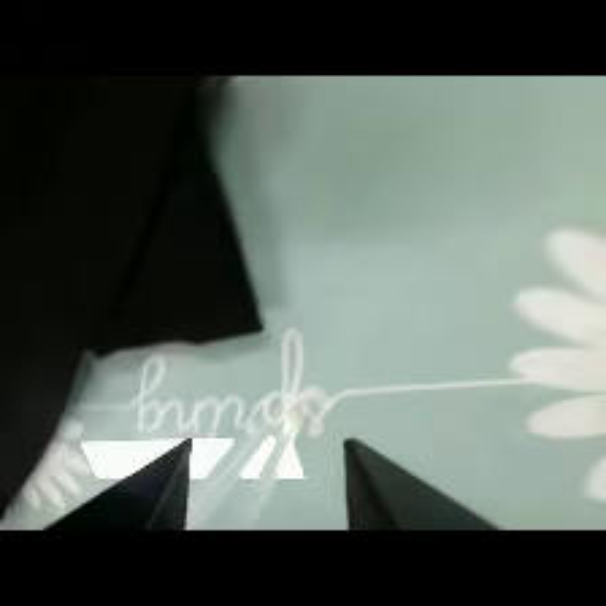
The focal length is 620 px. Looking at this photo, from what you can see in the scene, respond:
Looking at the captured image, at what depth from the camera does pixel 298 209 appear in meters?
0.212

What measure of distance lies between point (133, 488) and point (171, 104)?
0.432ft

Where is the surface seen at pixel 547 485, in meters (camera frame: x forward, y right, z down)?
(0.219, 0.100, 0.053)

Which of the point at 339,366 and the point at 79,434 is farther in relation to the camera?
the point at 79,434

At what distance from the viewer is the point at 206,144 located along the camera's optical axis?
214mm

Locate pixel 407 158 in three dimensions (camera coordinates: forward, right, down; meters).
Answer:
(0.190, 0.044, -0.055)

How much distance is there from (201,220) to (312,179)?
0.046 meters

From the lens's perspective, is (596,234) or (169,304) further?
(169,304)

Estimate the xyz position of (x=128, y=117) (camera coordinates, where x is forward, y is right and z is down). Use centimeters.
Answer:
(22.1, -4.8, -7.8)

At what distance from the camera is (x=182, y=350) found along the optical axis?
26.2cm

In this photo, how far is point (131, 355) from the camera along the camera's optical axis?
27.7 cm

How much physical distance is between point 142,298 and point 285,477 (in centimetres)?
9.9

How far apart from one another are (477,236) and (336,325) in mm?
59

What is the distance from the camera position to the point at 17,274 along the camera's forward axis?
0.271 meters

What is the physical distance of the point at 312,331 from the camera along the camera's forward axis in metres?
0.231

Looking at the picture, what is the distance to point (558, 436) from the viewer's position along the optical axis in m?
0.209

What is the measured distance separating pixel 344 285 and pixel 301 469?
0.294 feet

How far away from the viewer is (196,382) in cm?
26.8

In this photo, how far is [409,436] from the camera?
0.769 ft

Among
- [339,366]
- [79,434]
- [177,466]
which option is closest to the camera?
[177,466]

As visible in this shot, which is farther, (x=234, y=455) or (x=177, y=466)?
(x=234, y=455)

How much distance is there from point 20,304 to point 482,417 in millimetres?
197

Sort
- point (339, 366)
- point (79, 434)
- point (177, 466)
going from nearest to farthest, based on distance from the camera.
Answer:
1. point (177, 466)
2. point (339, 366)
3. point (79, 434)
